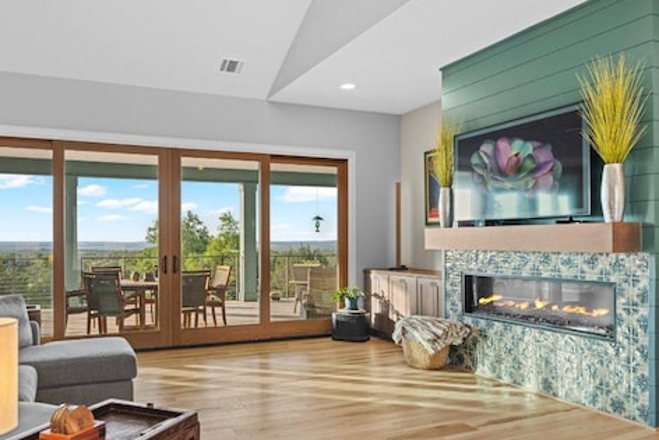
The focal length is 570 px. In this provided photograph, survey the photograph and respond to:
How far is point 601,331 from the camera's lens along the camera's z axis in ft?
13.2

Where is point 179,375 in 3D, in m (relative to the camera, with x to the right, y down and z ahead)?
(-1.35, 1.39, 4.95)

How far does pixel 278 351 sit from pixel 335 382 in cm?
146

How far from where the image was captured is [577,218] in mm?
4134

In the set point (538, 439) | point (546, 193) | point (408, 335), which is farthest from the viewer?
point (408, 335)

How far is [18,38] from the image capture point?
5.03 meters

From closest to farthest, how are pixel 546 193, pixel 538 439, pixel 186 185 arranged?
pixel 538 439
pixel 546 193
pixel 186 185

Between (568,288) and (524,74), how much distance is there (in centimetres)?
173

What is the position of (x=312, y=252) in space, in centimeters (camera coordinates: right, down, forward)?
(-22, 40, 702)

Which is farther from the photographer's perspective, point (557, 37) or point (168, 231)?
point (168, 231)

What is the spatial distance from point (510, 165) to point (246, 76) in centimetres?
296

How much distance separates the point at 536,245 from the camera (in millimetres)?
4265

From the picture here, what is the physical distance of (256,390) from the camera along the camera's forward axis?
14.6 feet

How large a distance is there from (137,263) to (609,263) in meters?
4.48

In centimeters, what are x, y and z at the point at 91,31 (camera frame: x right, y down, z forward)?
(-220, -174, 514)

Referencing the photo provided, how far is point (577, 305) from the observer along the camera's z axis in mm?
4242

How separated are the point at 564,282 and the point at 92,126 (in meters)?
4.65

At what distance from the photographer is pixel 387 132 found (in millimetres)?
7373

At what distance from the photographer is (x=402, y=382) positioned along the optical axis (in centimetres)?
477

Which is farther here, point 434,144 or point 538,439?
point 434,144

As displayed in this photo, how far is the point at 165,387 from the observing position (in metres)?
4.51

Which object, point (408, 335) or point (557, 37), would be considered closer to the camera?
point (557, 37)

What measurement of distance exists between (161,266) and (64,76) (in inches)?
86.2
